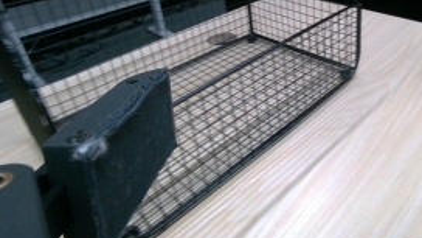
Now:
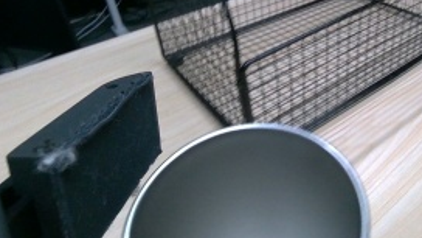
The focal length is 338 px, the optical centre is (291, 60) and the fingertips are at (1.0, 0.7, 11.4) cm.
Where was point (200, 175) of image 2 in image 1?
out of view
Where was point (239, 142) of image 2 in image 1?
out of view
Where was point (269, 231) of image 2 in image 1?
out of view
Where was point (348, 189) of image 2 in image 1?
out of view
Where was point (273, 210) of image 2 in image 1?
out of view
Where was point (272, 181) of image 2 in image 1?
out of view
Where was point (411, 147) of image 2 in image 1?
[297, 212]
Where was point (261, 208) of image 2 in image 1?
out of view
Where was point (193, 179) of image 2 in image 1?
out of view
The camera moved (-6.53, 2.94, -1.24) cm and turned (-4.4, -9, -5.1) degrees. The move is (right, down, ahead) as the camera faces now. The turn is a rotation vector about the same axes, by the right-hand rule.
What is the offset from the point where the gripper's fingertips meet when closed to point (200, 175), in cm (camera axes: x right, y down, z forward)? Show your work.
In image 1: out of view, so can't triangulate
Depth by eye ≈ 15.6 cm
Right of the camera = (x - centre x) × depth / focal length = (200 - 291) × 15.6 / 338 = -4.2 cm
Down from the camera = (y - centre y) × depth / focal length = (175 - 60) × 15.6 / 338 = 5.3 cm
From the fingertips = (right, down, depth) - fingertips = (-4.2, 5.3, 15.6) - (1.0, 0.7, 11.4) = (-5.2, 4.6, 4.2) cm
Between the fingers? no
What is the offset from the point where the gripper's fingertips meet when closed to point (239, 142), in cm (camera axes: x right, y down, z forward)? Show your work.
In image 1: out of view, so can't triangulate
Depth by eye ≈ 15.8 cm
Right of the camera = (x - centre x) × depth / focal length = (239 - 291) × 15.8 / 338 = -2.4 cm
Down from the camera = (y - centre y) × depth / focal length = (142 - 60) × 15.8 / 338 = 3.8 cm
From the fingertips = (right, down, depth) - fingertips = (-2.4, 3.8, 15.8) - (1.0, 0.7, 11.4) = (-3.4, 3.1, 4.4) cm
Between the fingers? no
